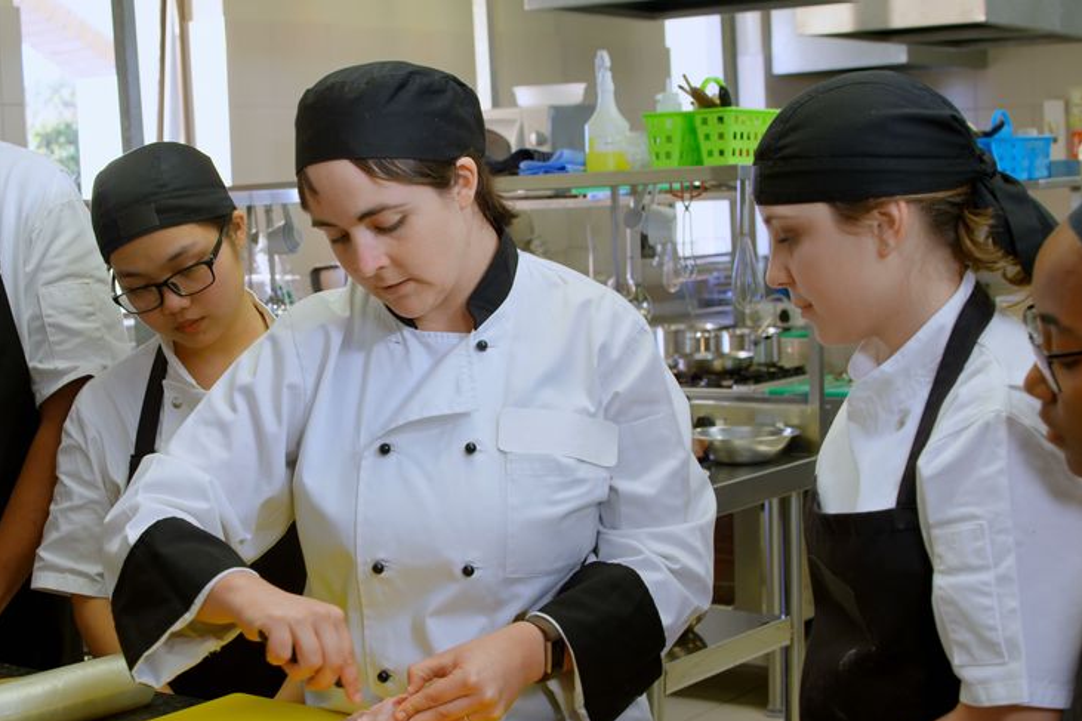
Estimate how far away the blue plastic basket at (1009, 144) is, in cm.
486.7
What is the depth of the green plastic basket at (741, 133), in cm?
373.6
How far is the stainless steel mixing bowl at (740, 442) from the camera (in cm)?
364.8
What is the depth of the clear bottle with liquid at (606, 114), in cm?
386.1
